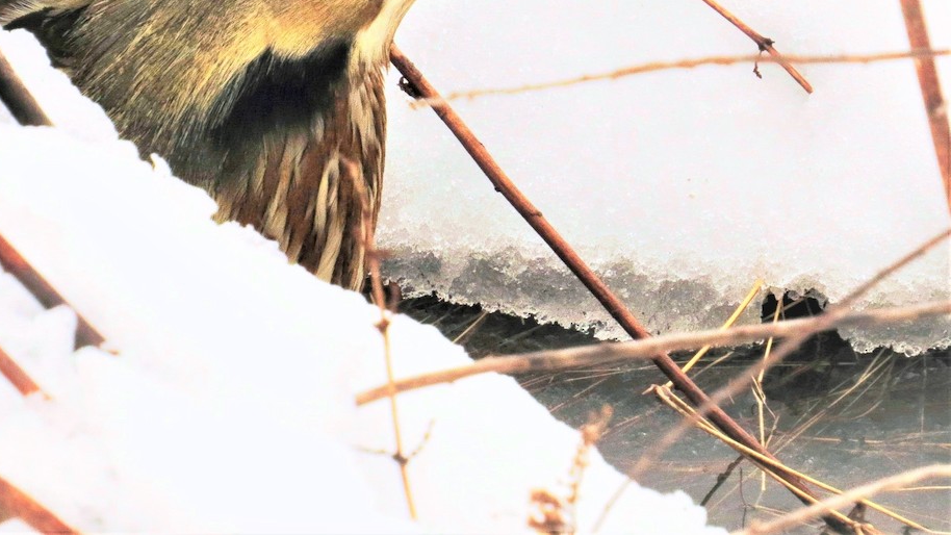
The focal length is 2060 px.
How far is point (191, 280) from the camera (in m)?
0.360
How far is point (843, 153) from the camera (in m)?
0.636
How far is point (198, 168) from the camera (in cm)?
50.5
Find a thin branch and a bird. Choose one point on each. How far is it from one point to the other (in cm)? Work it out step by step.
Thin branch: pixel (575, 259), depth ≈ 56.6 cm
Bird: pixel (231, 3), depth ≈ 50.1 cm
Difference across the image ≈ 11.4 cm
Depth difference = 56.6 − 50.1 = 6.5 cm
Total distance = √(difference across the image² + depth difference²) = √(11.4² + 6.5²) = 13.1 cm
